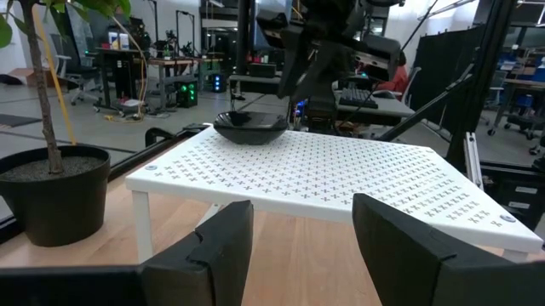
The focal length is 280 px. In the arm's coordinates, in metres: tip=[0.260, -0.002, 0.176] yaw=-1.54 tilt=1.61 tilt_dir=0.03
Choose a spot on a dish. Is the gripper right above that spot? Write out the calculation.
Dish: at (250, 127)
Going straight down, the gripper lands at: (286, 303)
Offset right in the image ≈ -0.038 m
Offset up in the image ≈ 0.230 m
Image right, in the arm's axes = (cos(yaw), sin(yaw)) = (cos(-1.54), sin(-1.54)) = (0.031, -1.000)
Image up, in the arm's axes = (-sin(yaw), cos(yaw)) = (1.000, 0.031)
Move = offset right × image right + offset up × image up = -0.038 × (0.031, -1.000) + 0.230 × (1.000, 0.031) = (0.229, 0.045) m
Target = tip + move = (0.260, -0.002) + (0.229, 0.045) = (0.489, 0.043) m
Distance to move = √(0.229² + 0.045²) = 0.233 m
Lined up (within 0.02 m)? 0.233 ≥ 0.02, so no
